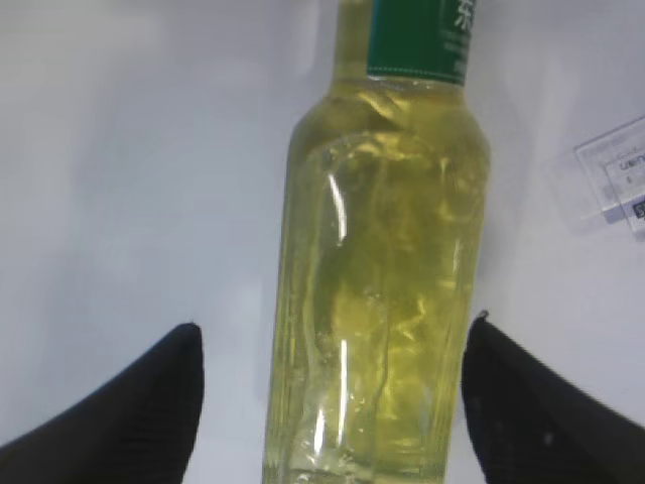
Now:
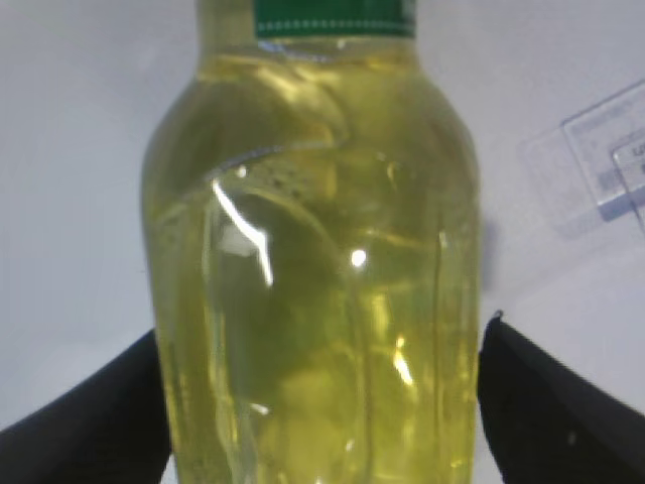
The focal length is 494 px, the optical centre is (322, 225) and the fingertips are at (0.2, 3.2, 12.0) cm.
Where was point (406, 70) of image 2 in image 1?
[454, 103]
